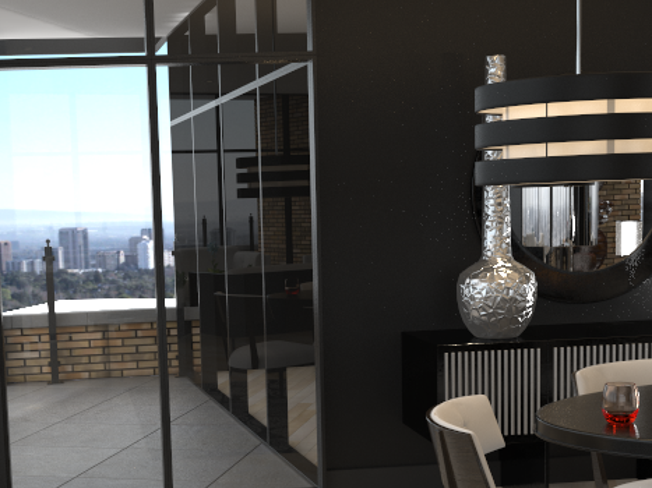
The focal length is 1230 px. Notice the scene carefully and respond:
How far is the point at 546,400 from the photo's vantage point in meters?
5.35

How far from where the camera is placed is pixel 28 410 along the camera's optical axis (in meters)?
5.49

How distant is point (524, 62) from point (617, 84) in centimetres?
280

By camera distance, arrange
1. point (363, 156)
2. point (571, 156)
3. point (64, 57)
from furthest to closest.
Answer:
point (363, 156) > point (64, 57) > point (571, 156)

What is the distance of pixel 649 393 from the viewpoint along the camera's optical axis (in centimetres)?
387

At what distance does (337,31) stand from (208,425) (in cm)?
189

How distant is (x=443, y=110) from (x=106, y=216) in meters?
1.62

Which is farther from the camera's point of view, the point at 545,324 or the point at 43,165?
the point at 545,324

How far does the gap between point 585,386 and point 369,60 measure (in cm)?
219

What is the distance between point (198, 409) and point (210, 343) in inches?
12.2

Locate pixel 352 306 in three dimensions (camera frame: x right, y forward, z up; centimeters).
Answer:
(12, 578, -29)

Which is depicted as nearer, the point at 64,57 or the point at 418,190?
the point at 64,57

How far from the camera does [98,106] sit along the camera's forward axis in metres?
5.51

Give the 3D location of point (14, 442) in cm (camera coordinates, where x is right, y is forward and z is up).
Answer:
(-142, 548, -90)

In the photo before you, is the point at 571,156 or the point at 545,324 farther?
the point at 545,324

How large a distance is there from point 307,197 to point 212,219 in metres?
0.45

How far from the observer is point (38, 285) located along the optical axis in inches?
216

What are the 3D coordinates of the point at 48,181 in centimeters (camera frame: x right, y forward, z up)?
(-124, 548, 28)

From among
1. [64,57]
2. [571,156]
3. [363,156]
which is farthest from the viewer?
[363,156]

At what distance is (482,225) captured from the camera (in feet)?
18.1

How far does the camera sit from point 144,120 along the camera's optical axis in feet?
18.2

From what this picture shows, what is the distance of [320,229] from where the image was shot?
568 cm

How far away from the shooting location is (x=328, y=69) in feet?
18.8
